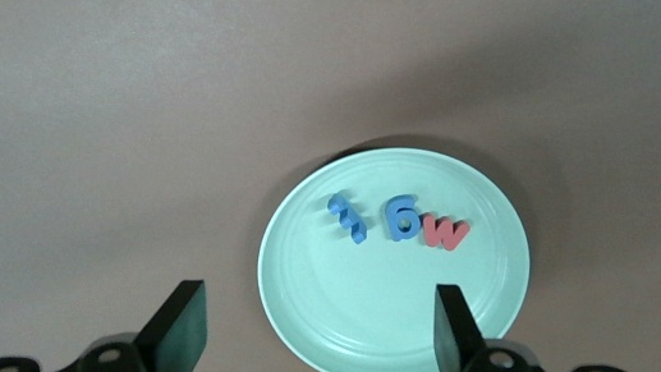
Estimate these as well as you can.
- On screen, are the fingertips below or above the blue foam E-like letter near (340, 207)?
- Below.
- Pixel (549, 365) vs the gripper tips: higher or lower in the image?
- Lower.
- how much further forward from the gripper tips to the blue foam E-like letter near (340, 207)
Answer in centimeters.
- 19.3 cm.
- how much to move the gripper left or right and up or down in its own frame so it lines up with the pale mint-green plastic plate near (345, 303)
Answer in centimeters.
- Right: 0.5 cm, then down: 9.7 cm.
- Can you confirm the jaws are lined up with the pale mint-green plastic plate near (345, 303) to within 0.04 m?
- No.
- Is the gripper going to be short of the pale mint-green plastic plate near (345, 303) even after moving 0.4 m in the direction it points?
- No.
